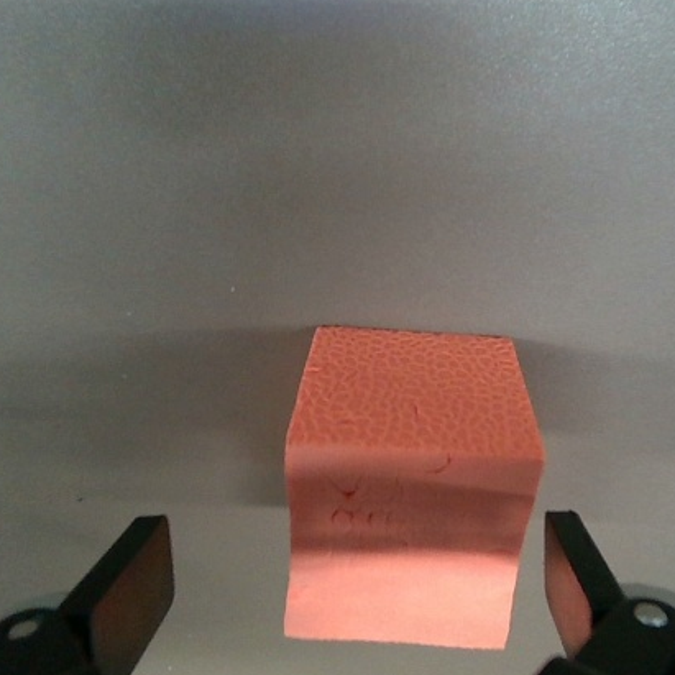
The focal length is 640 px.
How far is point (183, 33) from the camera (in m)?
0.162
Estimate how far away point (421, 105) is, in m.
0.168
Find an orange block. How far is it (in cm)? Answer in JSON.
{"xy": [414, 449], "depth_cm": 13.9}
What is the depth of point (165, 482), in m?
0.218
